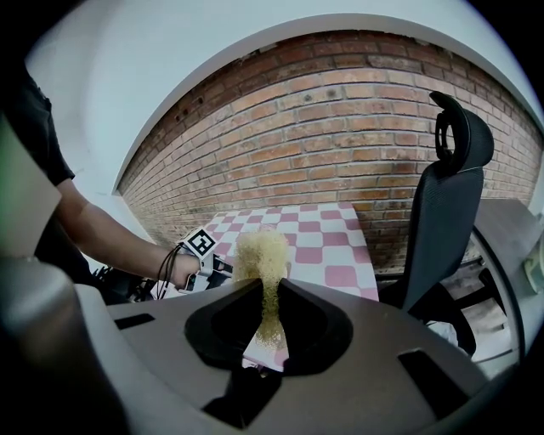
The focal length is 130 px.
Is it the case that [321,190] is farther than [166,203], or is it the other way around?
[166,203]

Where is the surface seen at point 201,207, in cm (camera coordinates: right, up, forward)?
(-50.8, 6.3, 88.1)

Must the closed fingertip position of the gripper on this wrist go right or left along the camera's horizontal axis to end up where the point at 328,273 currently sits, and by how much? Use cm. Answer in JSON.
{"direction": "right", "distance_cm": 16.6}

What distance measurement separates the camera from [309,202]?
607 mm

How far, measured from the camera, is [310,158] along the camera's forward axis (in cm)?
48.5

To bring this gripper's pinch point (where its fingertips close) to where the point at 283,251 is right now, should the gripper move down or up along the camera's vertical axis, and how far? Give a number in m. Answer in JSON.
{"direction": "up", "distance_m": 0.024}

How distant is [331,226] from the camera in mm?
459

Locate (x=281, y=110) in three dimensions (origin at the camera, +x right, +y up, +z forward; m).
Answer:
(0.042, 0.403, 0.404)

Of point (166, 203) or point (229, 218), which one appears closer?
point (229, 218)

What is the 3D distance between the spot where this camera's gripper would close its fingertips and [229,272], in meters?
0.262

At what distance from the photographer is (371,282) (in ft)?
0.830

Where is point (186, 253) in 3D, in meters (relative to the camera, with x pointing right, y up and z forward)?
(-0.203, -0.090, 0.271)

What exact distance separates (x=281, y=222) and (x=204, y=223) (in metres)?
0.740

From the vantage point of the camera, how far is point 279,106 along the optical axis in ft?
1.304

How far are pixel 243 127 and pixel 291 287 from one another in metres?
0.601

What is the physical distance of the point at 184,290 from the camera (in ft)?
0.767

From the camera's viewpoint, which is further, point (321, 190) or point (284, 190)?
point (284, 190)

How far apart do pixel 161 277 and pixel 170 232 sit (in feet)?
5.187

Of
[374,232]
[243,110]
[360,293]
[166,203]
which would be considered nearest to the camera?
[360,293]

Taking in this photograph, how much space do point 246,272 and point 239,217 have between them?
24.71 inches

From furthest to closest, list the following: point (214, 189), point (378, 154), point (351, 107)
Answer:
point (214, 189) → point (378, 154) → point (351, 107)

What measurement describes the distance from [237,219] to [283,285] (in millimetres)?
635

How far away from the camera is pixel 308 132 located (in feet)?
1.409

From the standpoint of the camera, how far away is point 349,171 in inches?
18.20

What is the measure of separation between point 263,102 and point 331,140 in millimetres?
305

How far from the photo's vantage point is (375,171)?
16.68 inches

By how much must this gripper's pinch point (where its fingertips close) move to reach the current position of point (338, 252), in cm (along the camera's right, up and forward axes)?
(21.6, -5.9, 25.2)
